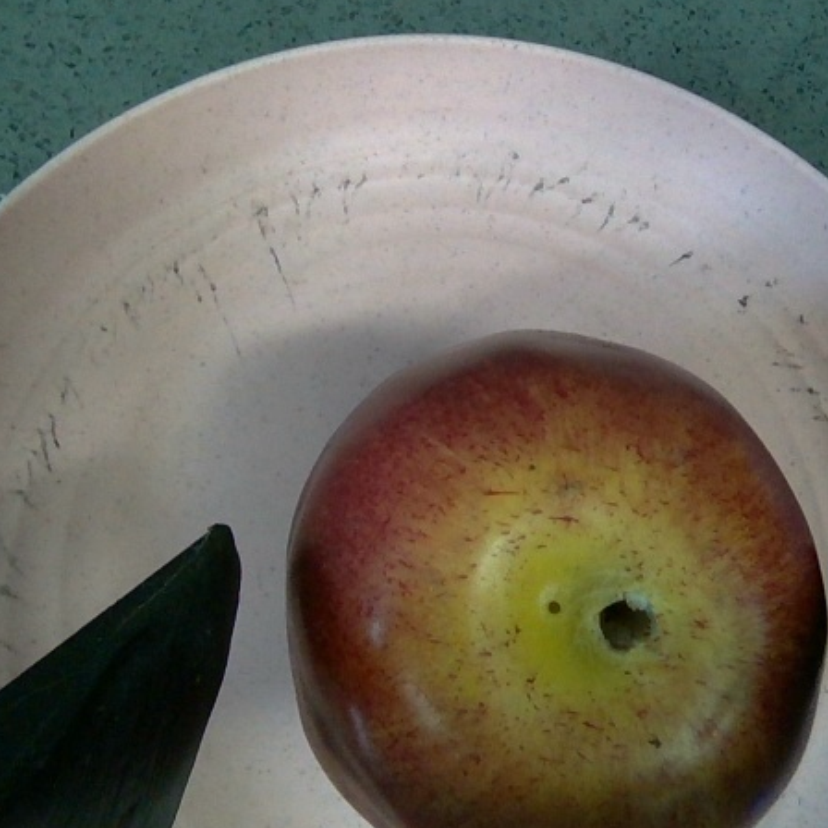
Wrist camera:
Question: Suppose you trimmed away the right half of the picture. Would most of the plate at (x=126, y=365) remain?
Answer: yes

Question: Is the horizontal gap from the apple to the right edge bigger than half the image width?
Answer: no

